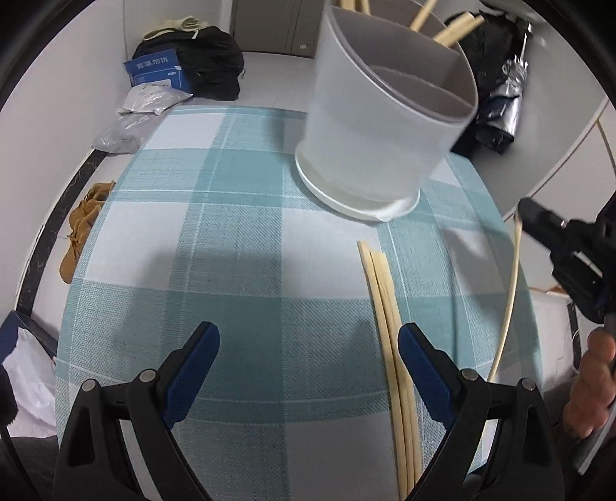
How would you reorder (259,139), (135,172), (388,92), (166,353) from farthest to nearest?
(259,139), (135,172), (166,353), (388,92)

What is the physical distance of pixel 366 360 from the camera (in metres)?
0.132

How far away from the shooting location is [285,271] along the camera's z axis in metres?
0.151

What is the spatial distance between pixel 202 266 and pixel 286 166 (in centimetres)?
11.5

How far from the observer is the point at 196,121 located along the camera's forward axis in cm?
21.1

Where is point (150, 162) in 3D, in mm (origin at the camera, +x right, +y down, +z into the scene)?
(-147, -94, 171)

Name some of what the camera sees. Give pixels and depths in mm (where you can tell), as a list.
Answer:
- blue box (158,71)
- white divided utensil holder (381,127): 108 mm
- white plastic bag (23,374)
- teal checked tablecloth (231,239): 154 mm

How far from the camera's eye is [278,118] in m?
0.238

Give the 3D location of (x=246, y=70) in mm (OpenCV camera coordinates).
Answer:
(-439, -1382, 1249)

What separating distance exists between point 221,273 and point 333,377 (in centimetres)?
9.2

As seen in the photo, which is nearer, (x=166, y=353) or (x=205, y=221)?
(x=166, y=353)

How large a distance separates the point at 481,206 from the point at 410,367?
258mm

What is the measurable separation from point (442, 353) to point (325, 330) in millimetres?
72

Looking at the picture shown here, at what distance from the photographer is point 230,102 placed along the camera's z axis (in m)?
0.976

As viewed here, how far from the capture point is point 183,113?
0.710ft

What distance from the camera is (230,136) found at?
0.677ft

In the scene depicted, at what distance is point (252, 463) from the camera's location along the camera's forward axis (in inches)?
3.62
